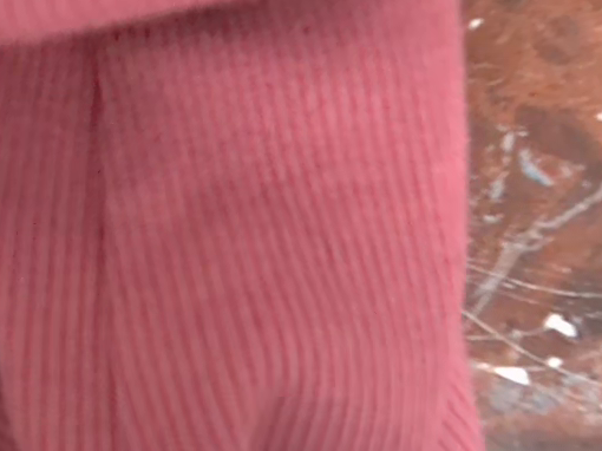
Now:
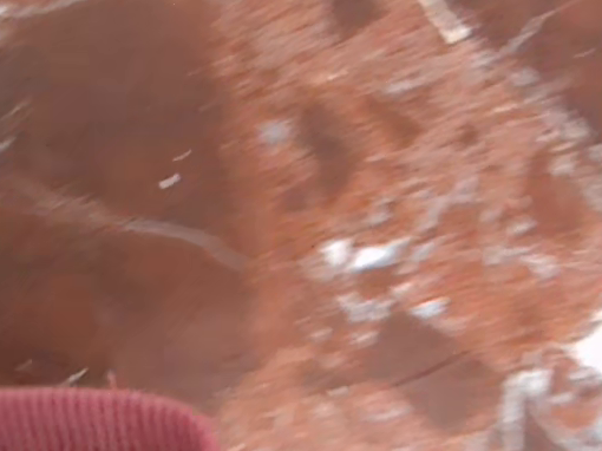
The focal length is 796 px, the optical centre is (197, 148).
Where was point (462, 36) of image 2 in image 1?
out of view
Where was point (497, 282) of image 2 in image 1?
out of view
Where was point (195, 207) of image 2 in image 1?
out of view
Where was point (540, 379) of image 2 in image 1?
out of view
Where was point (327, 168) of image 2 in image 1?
out of view
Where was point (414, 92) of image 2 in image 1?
out of view
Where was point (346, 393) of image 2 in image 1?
out of view
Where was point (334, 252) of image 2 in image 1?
out of view
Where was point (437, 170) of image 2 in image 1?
out of view
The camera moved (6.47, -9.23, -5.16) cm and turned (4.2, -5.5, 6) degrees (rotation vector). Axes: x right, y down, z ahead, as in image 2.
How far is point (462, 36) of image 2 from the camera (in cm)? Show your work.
Match in image 1: out of view, so can't triangulate
Depth by eye ≈ 19.8 cm
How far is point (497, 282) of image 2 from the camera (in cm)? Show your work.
Match in image 1: out of view, so can't triangulate
Depth by eye ≈ 19.2 cm
